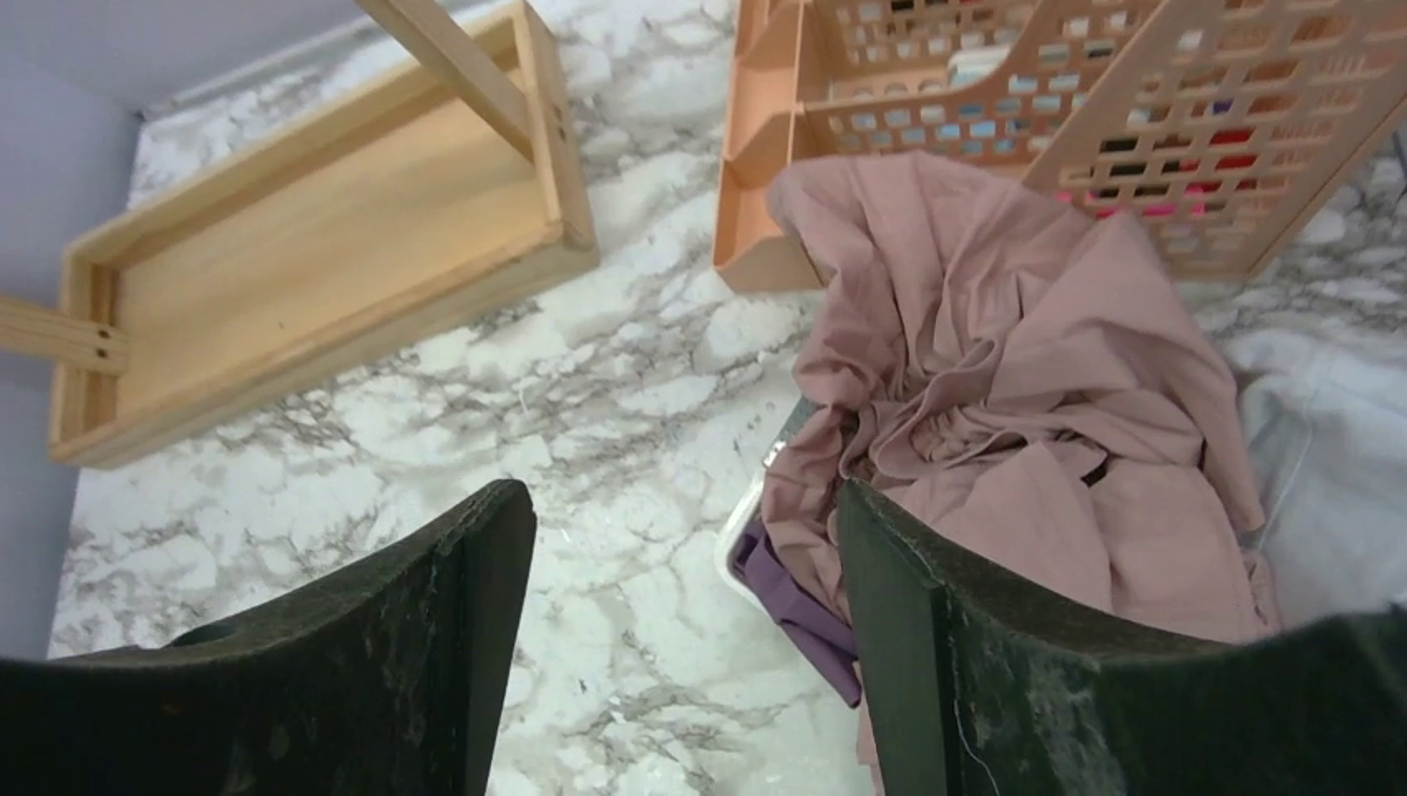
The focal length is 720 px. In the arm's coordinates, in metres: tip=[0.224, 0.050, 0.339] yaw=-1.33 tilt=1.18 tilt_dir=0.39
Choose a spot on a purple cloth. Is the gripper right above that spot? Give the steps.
Purple cloth: at (798, 607)
Where the gripper would land: (883, 568)
Gap right in the image: about -0.027 m
Gap up in the image: about -0.022 m
Image right, in the arm's axes = (cos(yaw), sin(yaw)) = (cos(-1.33), sin(-1.33)) = (0.238, -0.971)
Image up, in the arm's axes = (-sin(yaw), cos(yaw)) = (0.971, 0.238)
Move = gap right * image right + gap up * image up = -0.027 * (0.238, -0.971) + (-0.022) * (0.971, 0.238) = (-0.028, 0.021) m
Target = tip + move = (0.224, 0.050) + (-0.028, 0.021) = (0.196, 0.071) m
Length of the move = sqrt((-0.028)^2 + 0.021^2) = 0.035 m
Lined up (within 0.02 m)? 0.035 >= 0.02, so no
